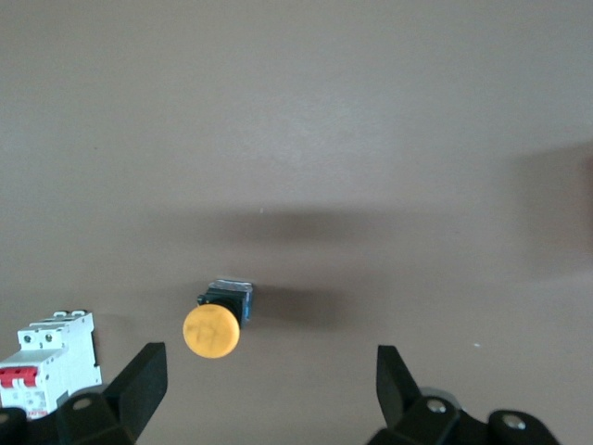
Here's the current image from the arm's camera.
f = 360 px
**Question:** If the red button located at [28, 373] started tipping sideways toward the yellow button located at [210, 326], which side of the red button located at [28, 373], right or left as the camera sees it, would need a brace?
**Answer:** right

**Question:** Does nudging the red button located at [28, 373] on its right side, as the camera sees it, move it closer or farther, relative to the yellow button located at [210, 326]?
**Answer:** farther

